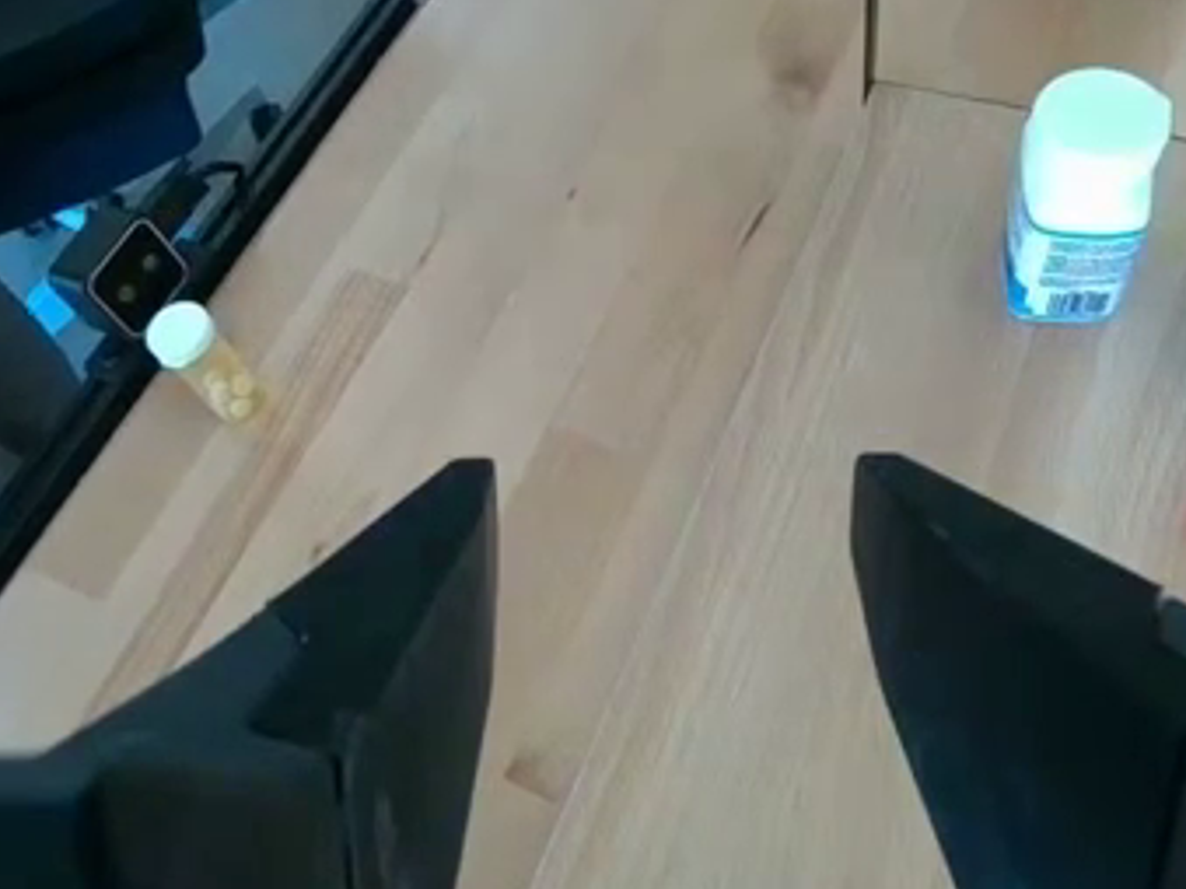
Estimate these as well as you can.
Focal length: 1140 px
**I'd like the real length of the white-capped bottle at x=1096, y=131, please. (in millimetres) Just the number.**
86

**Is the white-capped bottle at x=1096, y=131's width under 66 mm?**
yes

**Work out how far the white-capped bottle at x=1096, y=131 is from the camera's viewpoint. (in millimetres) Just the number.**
341

